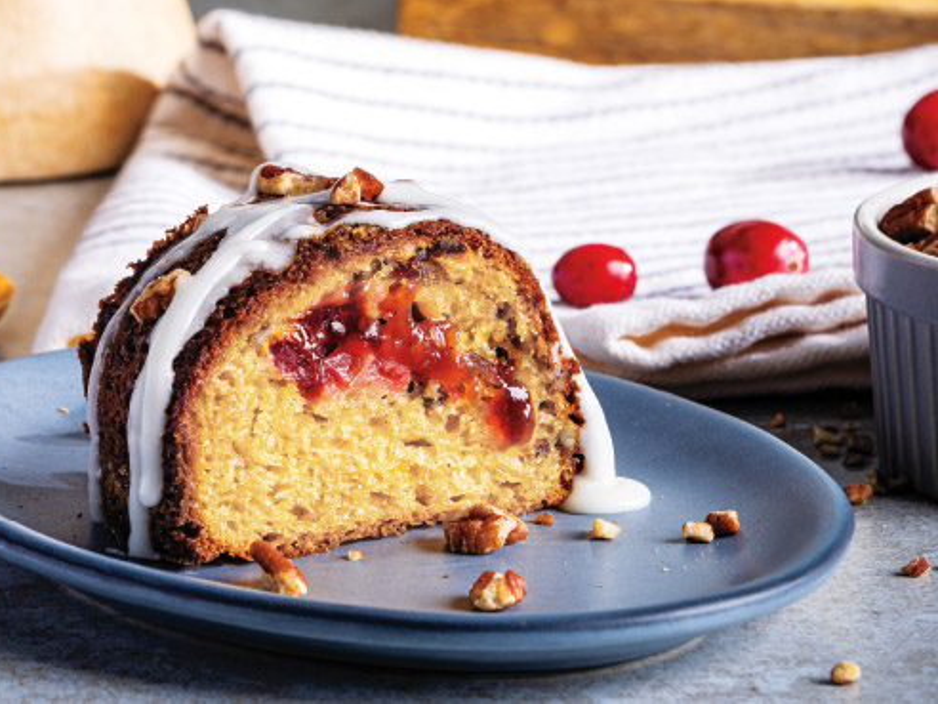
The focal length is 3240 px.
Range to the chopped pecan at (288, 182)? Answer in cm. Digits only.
63.3
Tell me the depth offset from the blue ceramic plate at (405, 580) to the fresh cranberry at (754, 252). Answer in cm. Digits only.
14.9
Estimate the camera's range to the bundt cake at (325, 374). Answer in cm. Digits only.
60.7
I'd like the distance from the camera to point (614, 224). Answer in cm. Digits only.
79.5
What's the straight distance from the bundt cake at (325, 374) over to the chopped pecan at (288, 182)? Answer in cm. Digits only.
4.4
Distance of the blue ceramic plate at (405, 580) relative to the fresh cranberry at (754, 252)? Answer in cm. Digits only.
17.8
